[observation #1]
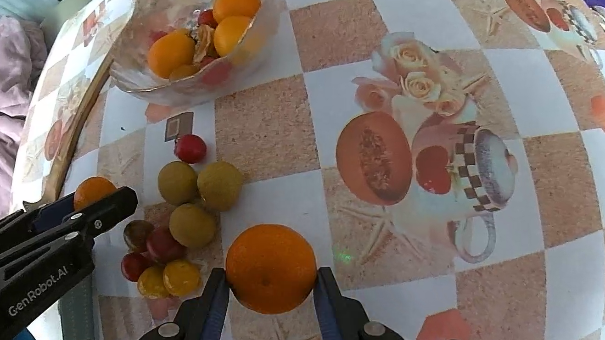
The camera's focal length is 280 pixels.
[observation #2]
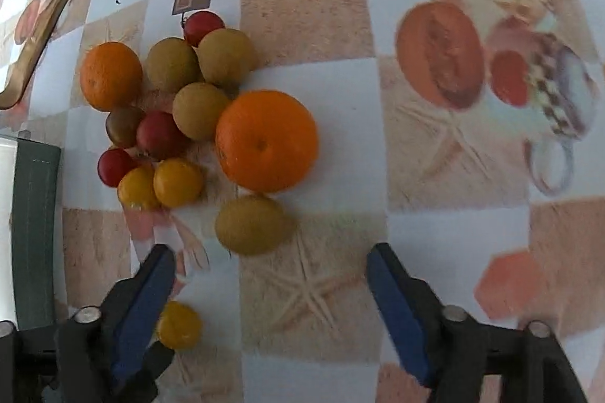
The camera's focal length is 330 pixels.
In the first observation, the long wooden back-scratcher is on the left.
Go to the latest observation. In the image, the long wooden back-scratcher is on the left.
